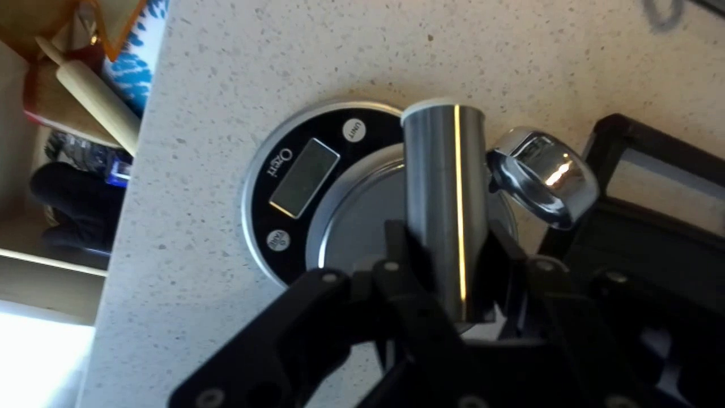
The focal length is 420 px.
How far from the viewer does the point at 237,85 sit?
273mm

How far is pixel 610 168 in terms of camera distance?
1.021 feet

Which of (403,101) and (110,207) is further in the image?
(110,207)

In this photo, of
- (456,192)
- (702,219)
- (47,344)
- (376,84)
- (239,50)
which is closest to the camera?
(456,192)

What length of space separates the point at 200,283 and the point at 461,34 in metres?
0.258

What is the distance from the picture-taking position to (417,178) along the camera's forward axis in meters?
0.160

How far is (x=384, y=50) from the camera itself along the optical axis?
0.936ft

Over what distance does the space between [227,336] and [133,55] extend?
69.5 centimetres

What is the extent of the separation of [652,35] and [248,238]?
33.8 cm

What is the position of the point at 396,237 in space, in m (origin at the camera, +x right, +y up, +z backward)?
(0.011, -0.012, -0.151)

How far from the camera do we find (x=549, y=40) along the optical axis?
305 mm

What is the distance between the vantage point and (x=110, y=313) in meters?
0.296

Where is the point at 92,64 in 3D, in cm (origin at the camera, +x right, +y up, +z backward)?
(-54.5, 28.2, -83.0)

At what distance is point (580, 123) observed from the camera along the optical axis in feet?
1.074

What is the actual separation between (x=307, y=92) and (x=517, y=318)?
20.9 cm

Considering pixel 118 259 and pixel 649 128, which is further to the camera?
pixel 649 128

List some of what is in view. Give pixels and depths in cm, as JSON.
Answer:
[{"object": "shiny metal cup", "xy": [557, 175], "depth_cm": 21.7}]

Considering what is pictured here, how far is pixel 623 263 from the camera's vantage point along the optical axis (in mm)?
352
